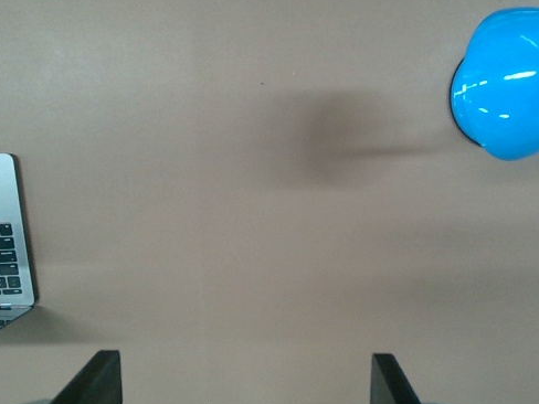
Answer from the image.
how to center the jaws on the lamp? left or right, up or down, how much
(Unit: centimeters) 20 centimetres to the right, 13 centimetres up
